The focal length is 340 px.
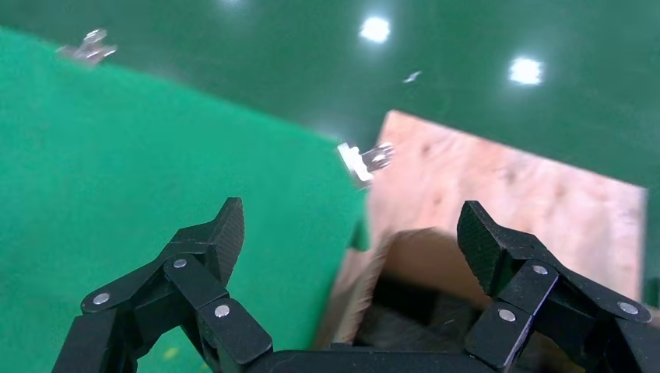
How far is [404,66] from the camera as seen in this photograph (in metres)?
0.48

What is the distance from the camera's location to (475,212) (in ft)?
0.44

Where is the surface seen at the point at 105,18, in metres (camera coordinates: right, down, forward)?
(-0.361, -0.275, 0.535)

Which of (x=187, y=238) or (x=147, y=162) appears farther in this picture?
(x=147, y=162)

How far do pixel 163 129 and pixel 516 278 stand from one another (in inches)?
18.90

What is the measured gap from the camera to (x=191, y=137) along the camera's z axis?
46.1 centimetres

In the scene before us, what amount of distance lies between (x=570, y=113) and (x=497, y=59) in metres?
0.12

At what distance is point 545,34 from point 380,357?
1.871 feet

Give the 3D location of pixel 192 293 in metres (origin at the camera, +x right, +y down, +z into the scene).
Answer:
(-0.037, 0.027, 0.089)

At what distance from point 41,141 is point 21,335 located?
0.26m

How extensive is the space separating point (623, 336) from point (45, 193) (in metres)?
0.59

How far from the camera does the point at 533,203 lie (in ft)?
1.39

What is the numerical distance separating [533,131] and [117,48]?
61.8 centimetres

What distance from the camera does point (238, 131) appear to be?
46.0 centimetres

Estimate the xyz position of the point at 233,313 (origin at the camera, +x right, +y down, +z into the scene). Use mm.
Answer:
(-24, 30, 82)

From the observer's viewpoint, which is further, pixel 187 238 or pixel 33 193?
pixel 33 193

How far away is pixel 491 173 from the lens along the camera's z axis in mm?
436

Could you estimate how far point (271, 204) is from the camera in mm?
432

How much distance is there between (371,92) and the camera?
0.47 m

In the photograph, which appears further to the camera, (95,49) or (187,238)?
(95,49)

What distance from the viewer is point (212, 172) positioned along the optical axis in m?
0.45
